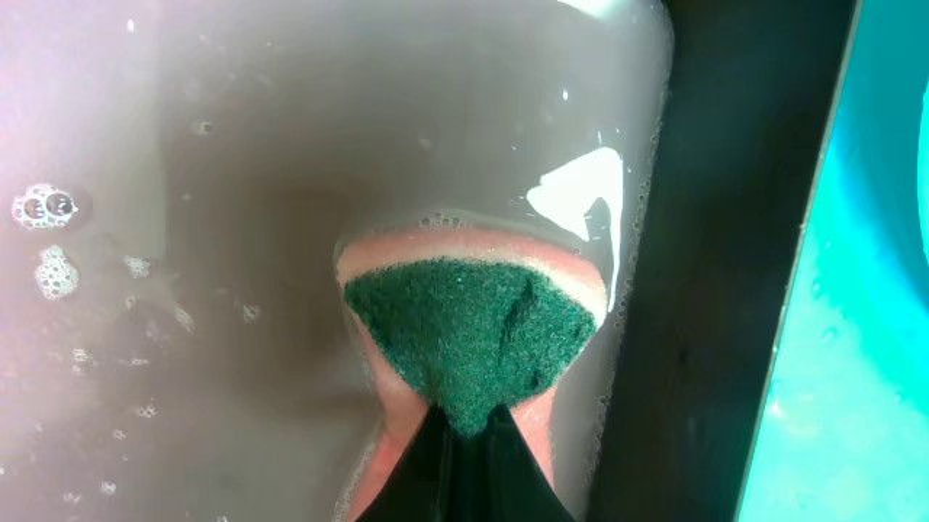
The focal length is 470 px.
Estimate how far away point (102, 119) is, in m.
0.097
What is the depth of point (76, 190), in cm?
9.8
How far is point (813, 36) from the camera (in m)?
0.071
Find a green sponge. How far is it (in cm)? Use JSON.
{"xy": [482, 332], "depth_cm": 9.1}
